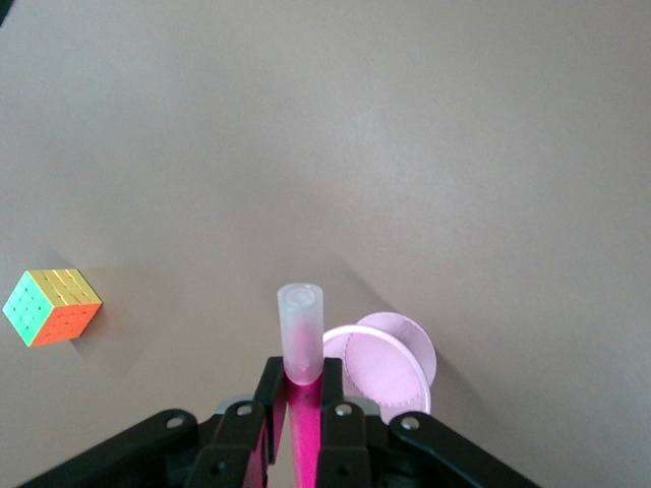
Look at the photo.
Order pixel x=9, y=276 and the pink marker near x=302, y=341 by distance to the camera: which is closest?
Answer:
The pink marker near x=302, y=341.
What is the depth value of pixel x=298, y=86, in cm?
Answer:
37.7 centimeters.
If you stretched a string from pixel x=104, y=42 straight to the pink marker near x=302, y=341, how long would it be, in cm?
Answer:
50.6 centimeters.
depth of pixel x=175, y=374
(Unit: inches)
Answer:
16.6 inches.
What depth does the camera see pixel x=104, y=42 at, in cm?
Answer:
46.9 centimeters.
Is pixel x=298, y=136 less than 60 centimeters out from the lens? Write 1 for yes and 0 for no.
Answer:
1
